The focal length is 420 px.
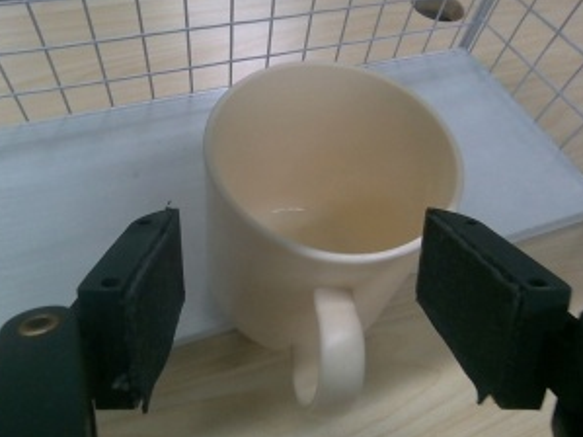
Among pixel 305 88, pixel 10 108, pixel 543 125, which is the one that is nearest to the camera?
pixel 305 88

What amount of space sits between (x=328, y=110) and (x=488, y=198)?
125mm

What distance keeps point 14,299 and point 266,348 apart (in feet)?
0.383

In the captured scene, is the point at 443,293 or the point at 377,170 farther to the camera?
the point at 377,170

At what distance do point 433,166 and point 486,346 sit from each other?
0.326 feet

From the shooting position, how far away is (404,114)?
6.80 inches

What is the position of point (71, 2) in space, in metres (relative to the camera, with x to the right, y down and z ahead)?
(-0.177, -0.174, 0.324)

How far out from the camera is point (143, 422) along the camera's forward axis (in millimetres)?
177

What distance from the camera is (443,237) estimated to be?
0.093 meters

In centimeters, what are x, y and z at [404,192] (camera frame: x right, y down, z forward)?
(4.8, -1.1, 18.5)

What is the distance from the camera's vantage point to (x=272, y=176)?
0.679 ft

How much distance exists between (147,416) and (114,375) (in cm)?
12.7

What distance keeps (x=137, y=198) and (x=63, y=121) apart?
0.074 meters

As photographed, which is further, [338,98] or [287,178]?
[287,178]

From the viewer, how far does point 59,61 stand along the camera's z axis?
28.7 centimetres

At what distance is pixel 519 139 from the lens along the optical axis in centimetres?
28.5

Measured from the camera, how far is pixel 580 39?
0.393m

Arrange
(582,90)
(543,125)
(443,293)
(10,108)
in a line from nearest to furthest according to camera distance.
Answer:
(443,293), (10,108), (543,125), (582,90)

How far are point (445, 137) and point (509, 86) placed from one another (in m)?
0.221

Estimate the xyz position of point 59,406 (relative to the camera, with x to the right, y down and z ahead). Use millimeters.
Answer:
(-28, 23, 49)

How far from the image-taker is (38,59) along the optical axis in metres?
0.286

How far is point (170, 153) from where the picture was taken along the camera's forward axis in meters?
0.239

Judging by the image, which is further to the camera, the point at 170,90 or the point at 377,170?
the point at 170,90
